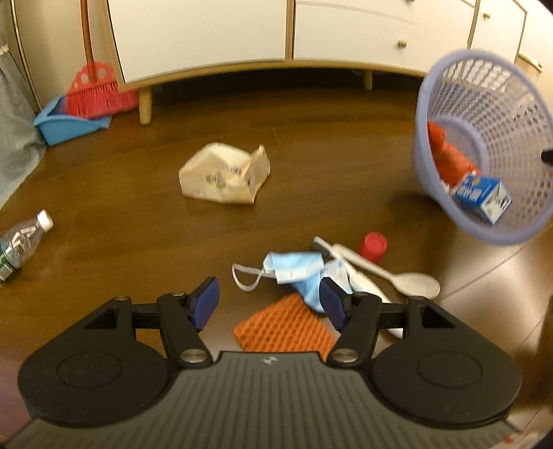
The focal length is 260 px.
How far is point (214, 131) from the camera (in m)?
0.53
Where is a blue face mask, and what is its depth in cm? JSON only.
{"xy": [302, 270], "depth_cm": 26.8}
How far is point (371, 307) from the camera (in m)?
0.09
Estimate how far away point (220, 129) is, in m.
0.53
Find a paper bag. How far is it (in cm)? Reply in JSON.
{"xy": [221, 173], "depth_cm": 35.5}
